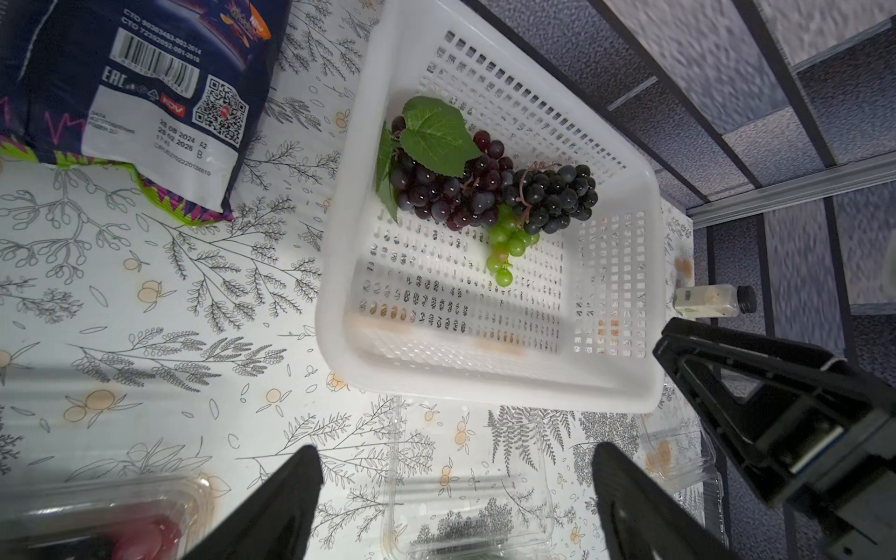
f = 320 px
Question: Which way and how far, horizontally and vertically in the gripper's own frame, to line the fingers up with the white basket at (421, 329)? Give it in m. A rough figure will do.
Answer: left by 0.03 metres, down by 0.09 metres

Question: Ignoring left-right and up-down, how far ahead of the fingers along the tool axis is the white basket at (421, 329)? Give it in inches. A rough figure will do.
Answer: 7 inches

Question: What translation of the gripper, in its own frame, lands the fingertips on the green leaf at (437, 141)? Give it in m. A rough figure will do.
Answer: left by 0.01 metres, up by 0.06 metres, forward by 0.22 metres

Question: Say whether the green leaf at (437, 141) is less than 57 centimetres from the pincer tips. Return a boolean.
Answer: true

